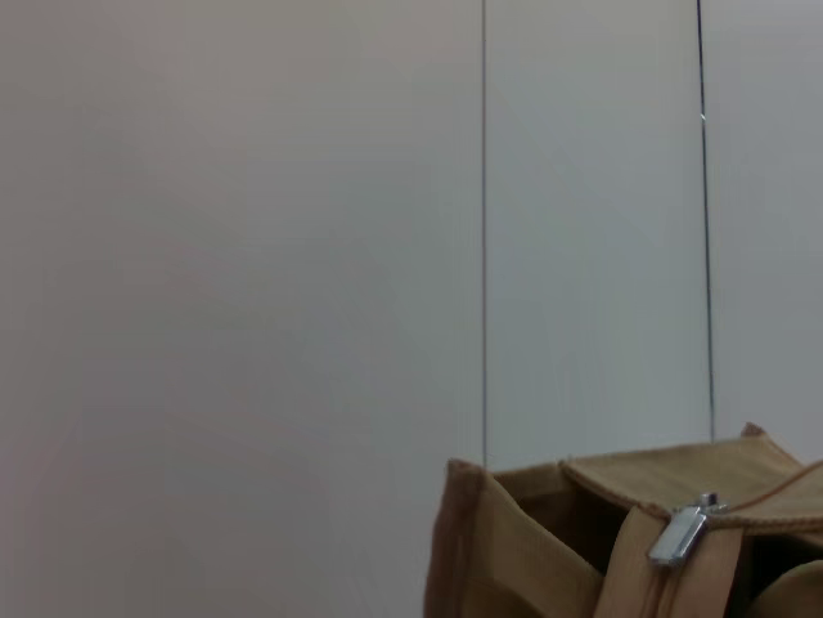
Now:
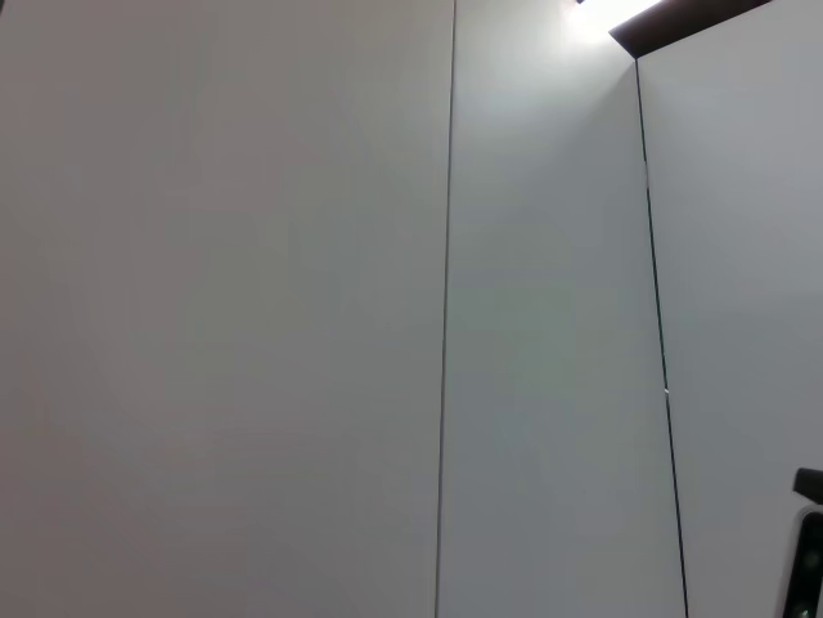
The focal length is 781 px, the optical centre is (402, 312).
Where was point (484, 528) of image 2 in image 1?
[524, 282]
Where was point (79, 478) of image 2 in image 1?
[175, 253]
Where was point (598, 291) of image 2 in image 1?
[635, 45]
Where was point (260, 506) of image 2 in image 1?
[328, 271]
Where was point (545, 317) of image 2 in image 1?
[582, 77]
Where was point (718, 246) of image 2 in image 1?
out of view
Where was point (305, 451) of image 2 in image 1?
[362, 222]
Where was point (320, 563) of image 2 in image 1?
[384, 316]
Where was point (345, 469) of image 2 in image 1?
[398, 236]
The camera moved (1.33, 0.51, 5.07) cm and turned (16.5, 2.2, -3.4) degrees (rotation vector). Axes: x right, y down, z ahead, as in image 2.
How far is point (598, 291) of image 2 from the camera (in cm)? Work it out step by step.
Same point in image 1: (635, 45)
Lens distortion: small
Corrected for the turn = (635, 45) rotated by (-16.5, -2.2, 3.4) degrees = (600, 293)
Shift in x = 600 - 598 = 2 px, too small to triangulate
Depth by eye: about 93.3 cm
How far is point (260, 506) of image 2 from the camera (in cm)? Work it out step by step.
Same point in image 1: (328, 271)
Lens distortion: small
Corrected for the turn = (328, 271) rotated by (-16.5, -2.2, 3.4) degrees = (291, 494)
Shift in x = 291 - 260 = 31 px
Pixels from centre = 291 - 402 = -111 px
Depth = (focal length * move right - pixels from centre * move ahead) / shift = (781 * 1.33 - (-111) * 5.07) / 31 = (1038.73 - (-562.77)) / 31 = 1601.5 / 31 = 51.7 cm
